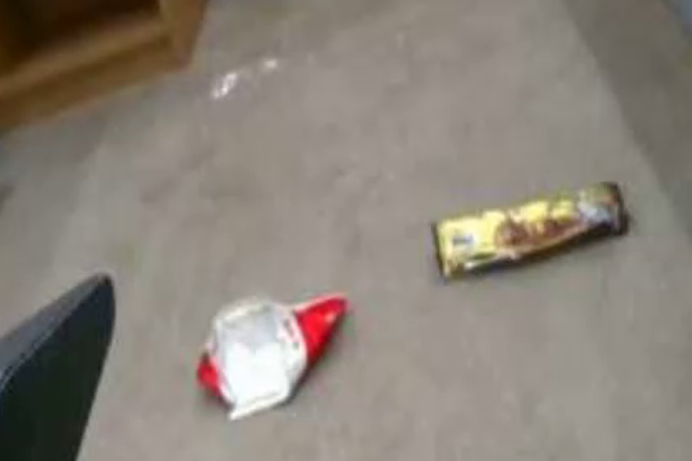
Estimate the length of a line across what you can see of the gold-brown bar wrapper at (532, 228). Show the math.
True span ≈ 19.9 cm
Opposite edges: (435, 251), (623, 208)
Span in pixels = √((623 - 435)² + (251 - 208)²) = 193 px
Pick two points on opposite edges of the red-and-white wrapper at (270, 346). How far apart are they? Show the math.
True span ≈ 10.0 cm
Opposite edges: (220, 313), (306, 370)
Span in pixels = √((306 - 220)² + (370 - 313)²) = 103 px
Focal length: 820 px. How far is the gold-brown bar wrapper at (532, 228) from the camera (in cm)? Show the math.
Distance = focal length × true span / span in pixels = 820 × 19.9 / 193 = 84.5 cm
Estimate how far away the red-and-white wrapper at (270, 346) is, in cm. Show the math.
Distance = focal length × true span / span in pixels = 820 × 10.0 / 103 = 79.6 cm
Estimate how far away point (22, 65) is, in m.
1.634
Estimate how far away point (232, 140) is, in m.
1.285
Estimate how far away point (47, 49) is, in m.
1.678
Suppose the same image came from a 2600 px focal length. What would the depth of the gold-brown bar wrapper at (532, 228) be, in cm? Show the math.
Distance = focal length × true span / span in pixels = 2600 × 19.9 / 193 = 268.1 cm
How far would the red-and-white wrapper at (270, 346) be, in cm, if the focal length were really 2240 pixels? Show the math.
Distance = focal length × true span / span in pixels = 2240 × 10.0 / 103 = 217.5 cm
